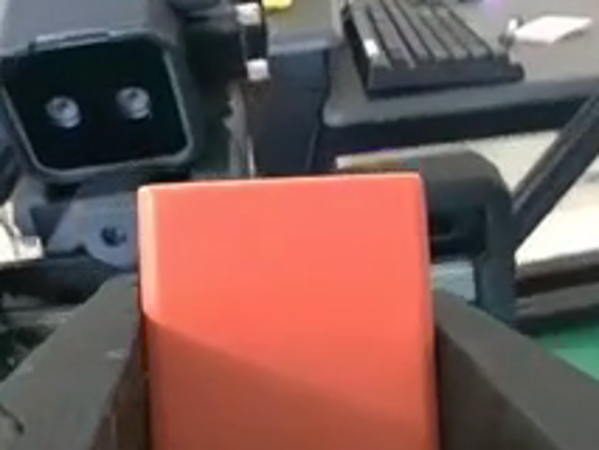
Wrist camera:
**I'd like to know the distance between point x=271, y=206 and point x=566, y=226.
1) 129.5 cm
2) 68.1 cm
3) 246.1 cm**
2) 68.1 cm

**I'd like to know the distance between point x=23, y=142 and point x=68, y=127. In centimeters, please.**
1.3 cm

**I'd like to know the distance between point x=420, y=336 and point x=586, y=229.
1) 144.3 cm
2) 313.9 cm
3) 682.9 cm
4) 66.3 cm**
4) 66.3 cm

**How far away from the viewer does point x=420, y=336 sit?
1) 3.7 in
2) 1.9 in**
1) 3.7 in

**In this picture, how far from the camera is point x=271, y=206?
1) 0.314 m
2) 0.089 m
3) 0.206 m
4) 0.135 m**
2) 0.089 m

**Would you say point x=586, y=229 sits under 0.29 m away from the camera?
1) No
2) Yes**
1) No

